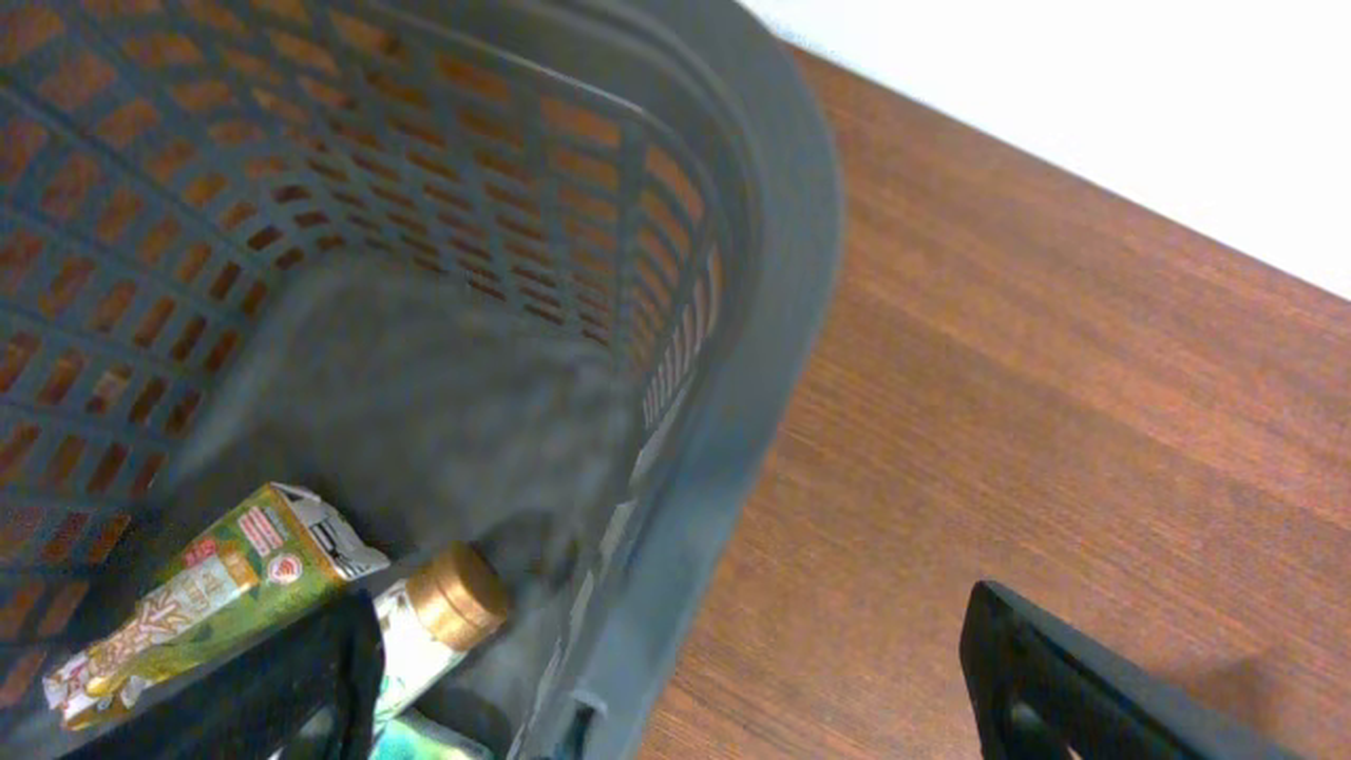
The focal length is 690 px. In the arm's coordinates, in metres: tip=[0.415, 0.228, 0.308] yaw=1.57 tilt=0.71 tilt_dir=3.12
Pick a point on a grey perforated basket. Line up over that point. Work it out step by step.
Grey perforated basket: pixel (444, 138)
Going straight down, the gripper lands at: (670, 608)
Offset right in the image ≈ -0.081 m
Offset up in the image ≈ 0.154 m
Image right, in the arm's axes = (cos(yaw), sin(yaw)) = (cos(1.57), sin(1.57)) = (0.001, 1.000)
Image up, in the arm's axes = (-sin(yaw), cos(yaw)) = (-1.000, 0.001)
Move = offset right · image right + offset up · image up = -0.081 · (0.001, 1.000) + 0.154 · (-1.000, 0.001) = (-0.154, -0.081) m
New position = tip + move = (0.415, 0.228) + (-0.154, -0.081) = (0.261, 0.147) m
Length of the move = √((-0.154)² + (-0.081)²) = 0.174 m
Already lined up (within 0.02 m)? 0.174 ≥ 0.02, so no
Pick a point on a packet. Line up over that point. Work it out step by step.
Packet: pixel (279, 552)
Going straight down, the gripper lands at: (670, 608)
Offset right in the image ≈ -0.186 m
Offset up in the image ≈ 0.011 m
Image right, in the arm's axes = (cos(yaw), sin(yaw)) = (cos(1.57), sin(1.57)) = (0.001, 1.000)
Image up, in the arm's axes = (-sin(yaw), cos(yaw)) = (-1.000, 0.001)
Move = offset right · image right + offset up · image up = -0.186 · (0.001, 1.000) + 0.011 · (-1.000, 0.001) = (-0.011, -0.186) m
New position = tip + move = (0.415, 0.228) + (-0.011, -0.186) = (0.404, 0.042) m
Length of the move = √((-0.011)² + (-0.186)²) = 0.186 m
Already lined up (within 0.02 m)? 0.186 ≥ 0.02, so no
